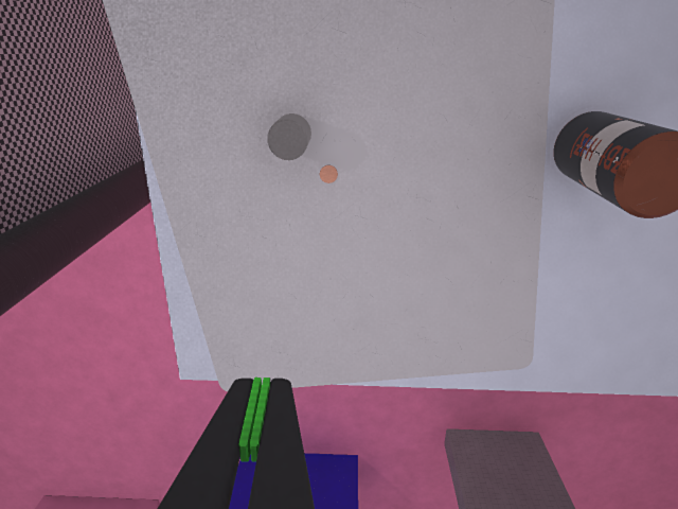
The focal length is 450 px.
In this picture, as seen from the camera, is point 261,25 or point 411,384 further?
point 411,384

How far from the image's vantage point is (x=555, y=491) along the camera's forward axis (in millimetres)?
1405

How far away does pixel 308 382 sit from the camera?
575 mm

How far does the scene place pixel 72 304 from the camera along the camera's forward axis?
1.461 m

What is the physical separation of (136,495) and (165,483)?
15.8 centimetres

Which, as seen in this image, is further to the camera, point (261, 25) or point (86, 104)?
point (86, 104)

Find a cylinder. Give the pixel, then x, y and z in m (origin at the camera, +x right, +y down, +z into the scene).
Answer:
[289, 137], at (-0.045, -0.106, 0.406)

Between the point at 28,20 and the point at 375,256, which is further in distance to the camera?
the point at 28,20

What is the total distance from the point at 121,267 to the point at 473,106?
127.4 cm

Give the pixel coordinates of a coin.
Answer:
[328, 174]

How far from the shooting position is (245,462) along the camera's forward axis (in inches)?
65.31

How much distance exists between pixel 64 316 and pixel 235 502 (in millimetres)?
844

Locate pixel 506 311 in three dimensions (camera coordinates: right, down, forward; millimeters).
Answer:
(196, 66, 523)

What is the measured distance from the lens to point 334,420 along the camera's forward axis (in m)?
1.635

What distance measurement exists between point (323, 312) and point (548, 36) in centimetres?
35.8

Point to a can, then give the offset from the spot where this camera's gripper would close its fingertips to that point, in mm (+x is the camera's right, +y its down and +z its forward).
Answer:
(622, 161), offset (235, -112, 179)

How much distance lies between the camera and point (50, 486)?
183.0 centimetres

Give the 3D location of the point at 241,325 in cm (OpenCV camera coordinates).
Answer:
(-11.8, 8.5, 54.2)

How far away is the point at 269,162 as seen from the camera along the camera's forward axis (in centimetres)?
45.8

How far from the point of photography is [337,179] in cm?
46.3
